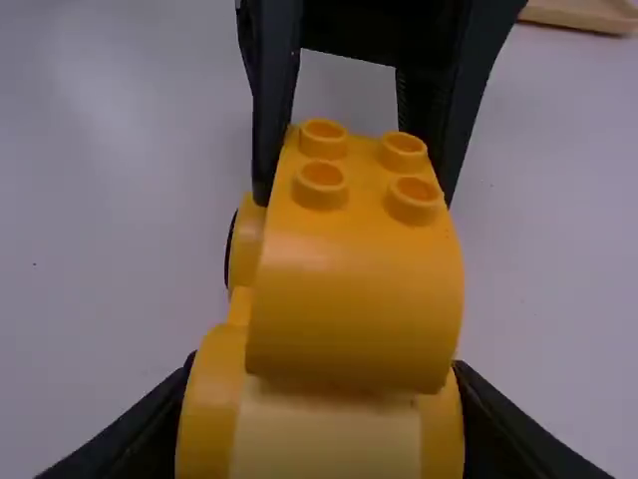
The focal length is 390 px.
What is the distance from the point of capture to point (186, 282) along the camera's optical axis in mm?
127

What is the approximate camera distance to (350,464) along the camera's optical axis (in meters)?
0.062

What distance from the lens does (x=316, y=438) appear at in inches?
2.46

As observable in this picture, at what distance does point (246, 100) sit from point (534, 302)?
164mm

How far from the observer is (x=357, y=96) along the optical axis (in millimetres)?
220

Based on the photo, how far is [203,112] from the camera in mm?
194

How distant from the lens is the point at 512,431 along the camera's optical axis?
0.061 m

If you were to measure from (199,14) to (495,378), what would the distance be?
29.4cm

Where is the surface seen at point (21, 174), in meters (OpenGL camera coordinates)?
(-0.118, 0.028, -0.152)

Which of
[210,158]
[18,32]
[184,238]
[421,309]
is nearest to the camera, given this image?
[421,309]

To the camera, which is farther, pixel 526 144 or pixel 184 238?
pixel 526 144

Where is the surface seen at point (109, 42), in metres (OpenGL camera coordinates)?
(-0.128, 0.122, -0.234)

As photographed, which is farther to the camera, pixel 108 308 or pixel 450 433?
pixel 108 308

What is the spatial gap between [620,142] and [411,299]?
0.761 ft

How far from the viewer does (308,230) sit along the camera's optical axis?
6.1 cm

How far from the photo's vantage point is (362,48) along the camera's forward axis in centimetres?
13.2

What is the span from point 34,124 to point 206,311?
0.430 feet
